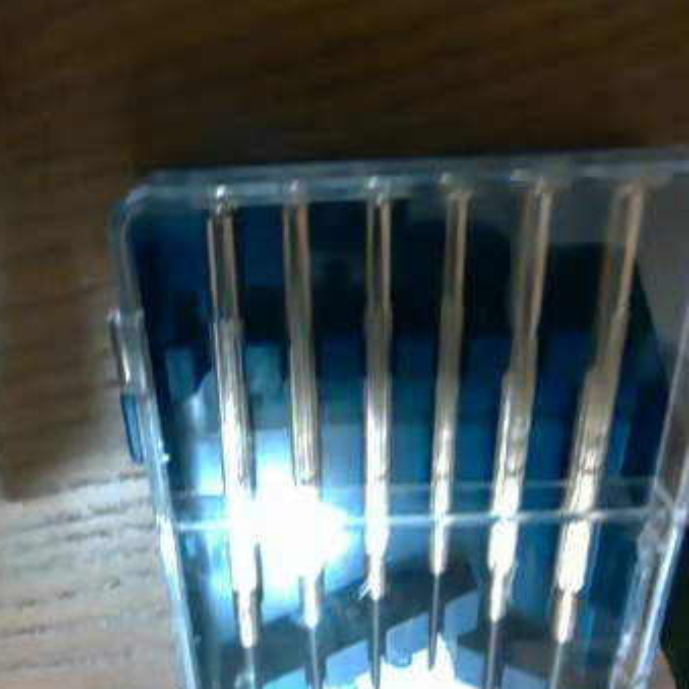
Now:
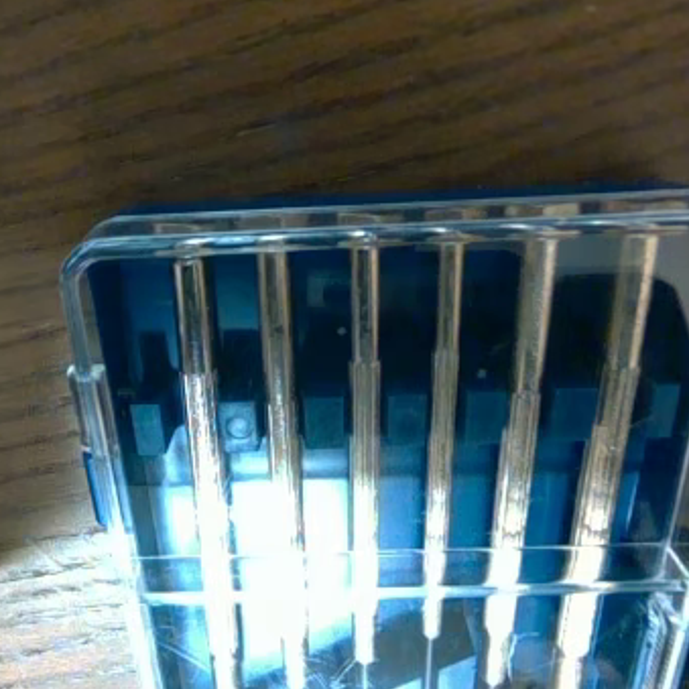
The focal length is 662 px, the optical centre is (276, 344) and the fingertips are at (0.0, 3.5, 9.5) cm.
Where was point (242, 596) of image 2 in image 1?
[262, 535]
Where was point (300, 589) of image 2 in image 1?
[315, 525]
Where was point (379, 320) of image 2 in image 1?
[390, 269]
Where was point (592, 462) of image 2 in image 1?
[586, 403]
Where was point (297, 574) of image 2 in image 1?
[313, 509]
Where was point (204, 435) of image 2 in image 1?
[231, 378]
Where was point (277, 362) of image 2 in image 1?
[298, 309]
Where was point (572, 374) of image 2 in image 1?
[565, 324]
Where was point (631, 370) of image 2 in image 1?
[621, 315]
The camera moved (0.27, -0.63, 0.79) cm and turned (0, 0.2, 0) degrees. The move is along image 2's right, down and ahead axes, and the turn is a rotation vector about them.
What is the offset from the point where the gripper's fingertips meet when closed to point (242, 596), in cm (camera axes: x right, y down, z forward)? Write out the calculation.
In image 1: (262, 535)
Lens distortion: small
Corrected for the turn = (262, 535) rotated by (0, -0.2, 0) degrees = (260, 535)
Disparity in y = 535 - 596 = -61 px
Pixels from centre = 535 - 344 = 191 px
Depth = (focal length * move down - pixels from centre * move ahead) / disparity = (662 * (-0.63) - 191 * 0.79) / (-61) = (-417.06 - 150.89) / (-61) = -567.95 / (-61) = 9.3 cm
Right of the camera = (x - centre x) * depth / focal length = (242 - 276) * 9.3 / 662 = -0.5 cm
Down from the camera = (y - centre y) * depth / focal length = (596 - 344) * 9.3 / 662 = 3.5 cm
Offset = (right, down, depth) - fingertips = (-0.5, 3.5, 9.3) - (0.0, 3.5, 9.5) = (-0.5, 0.0, -0.2) cm
If I closed now, would that point be between the fingertips? yes
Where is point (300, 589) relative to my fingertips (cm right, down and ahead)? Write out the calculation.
In image 1: (315, 525)
Lens distortion: small
Corrected for the turn = (315, 525) rotated by (0, -0.2, 0) degrees = (313, 525)
Disparity in y = 525 - 589 = -64 px
Pixels from centre = 525 - 344 = 181 px
Depth = (focal length * move down - pixels from centre * move ahead) / disparity = (662 * (-0.63) - 181 * 0.79) / (-64) = (-417.06 - 142.99) / (-64) = -560.05 / (-64) = 8.8 cm
Right of the camera = (x - centre x) * depth / focal length = (300 - 276) * 8.8 / 662 = 0.3 cm
Down from the camera = (y - centre y) * depth / focal length = (589 - 344) * 8.8 / 662 = 3.3 cm
Offset = (right, down, depth) - fingertips = (0.3, 3.3, 8.8) - (0.0, 3.5, 9.5) = (0.3, -0.2, -0.7) cm
If I closed now, would that point be between the fingertips? yes
